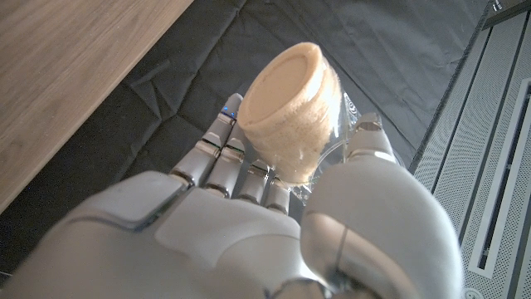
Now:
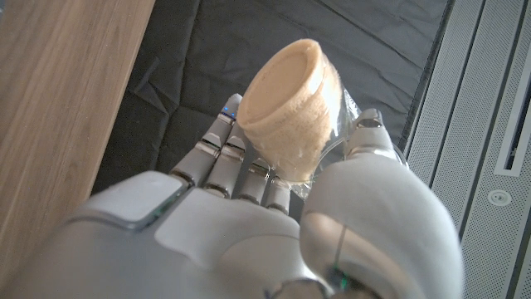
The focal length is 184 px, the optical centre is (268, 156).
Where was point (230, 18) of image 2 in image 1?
[253, 49]
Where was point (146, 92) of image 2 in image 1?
[144, 90]
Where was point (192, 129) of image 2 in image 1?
[183, 141]
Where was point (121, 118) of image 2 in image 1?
[105, 107]
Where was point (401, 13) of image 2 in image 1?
[405, 96]
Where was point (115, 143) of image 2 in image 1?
[87, 132]
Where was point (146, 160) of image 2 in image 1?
[117, 162]
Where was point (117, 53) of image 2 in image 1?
[127, 40]
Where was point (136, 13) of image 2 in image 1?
[162, 11]
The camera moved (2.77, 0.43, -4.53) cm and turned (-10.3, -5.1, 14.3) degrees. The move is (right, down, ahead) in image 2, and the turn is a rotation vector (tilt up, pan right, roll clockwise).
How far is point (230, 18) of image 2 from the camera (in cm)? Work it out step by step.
Match in image 1: (253, 49)
Lens distortion: small, but non-square pixels can throw off triangulation
Estimated depth ≈ 47.1 cm
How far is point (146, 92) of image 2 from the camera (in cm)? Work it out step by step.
Match in image 1: (144, 90)
Lens distortion: small, but non-square pixels can throw off triangulation
Estimated depth ≈ 44.1 cm
